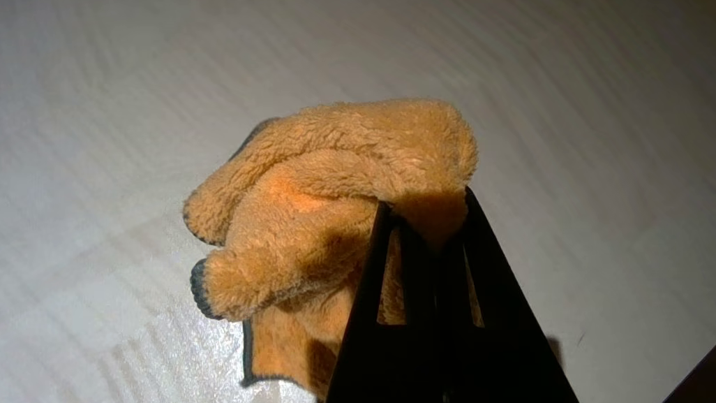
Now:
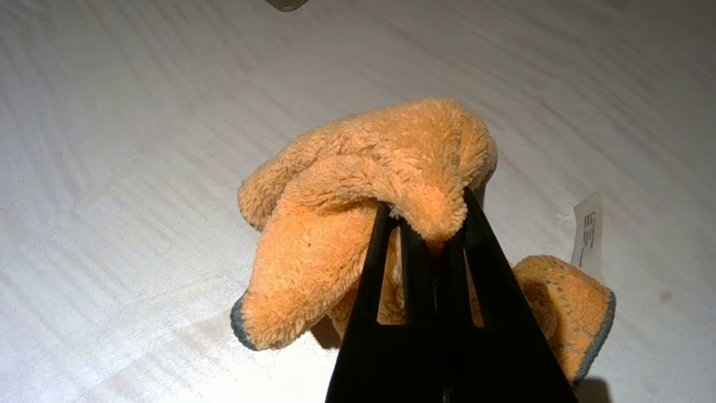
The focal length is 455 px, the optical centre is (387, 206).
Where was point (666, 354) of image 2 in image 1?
[586, 272]
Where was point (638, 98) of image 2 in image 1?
[613, 60]
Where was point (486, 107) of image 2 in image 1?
[480, 45]
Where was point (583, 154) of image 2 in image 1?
[555, 101]
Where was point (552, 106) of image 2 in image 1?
[537, 54]
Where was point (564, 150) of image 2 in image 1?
[539, 95]
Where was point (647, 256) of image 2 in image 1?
[590, 195]
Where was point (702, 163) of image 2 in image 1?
[653, 125]
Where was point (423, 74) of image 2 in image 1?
[429, 6]
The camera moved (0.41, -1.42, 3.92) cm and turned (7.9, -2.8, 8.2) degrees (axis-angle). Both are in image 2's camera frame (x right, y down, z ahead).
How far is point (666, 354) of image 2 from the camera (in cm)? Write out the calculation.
In image 1: (586, 272)
Lens distortion: small
Without the rotation = (586, 272) rotated by (-7.9, 2.8, -8.2) degrees = (631, 307)
Shift in y = 307 - 354 = -47 px
Pixels from centre = 307 - 206 = 101 px
Depth = (focal length × move down - pixels from centre × move ahead) / shift = (455 × (-1.42) - 101 × 3.92) / (-47) = (-646.1 - 395.92) / (-47) = -1042.02 / (-47) = 22.2 cm
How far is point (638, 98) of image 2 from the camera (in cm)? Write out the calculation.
In image 1: (613, 60)
Lens distortion: small
Without the rotation = (613, 60) rotated by (-7.9, 2.8, -8.2) degrees = (613, 92)
Shift in x = 613 - 638 = -25 px
Pixels from centre = 613 - 387 = 226 px
Depth = (focal length × move right - pixels from centre × move ahead) / shift = (455 × 0.41 - 226 × 3.92) / (-25) = (186.55 - 885.92) / (-25) = -699.37 / (-25) = 28.0 cm
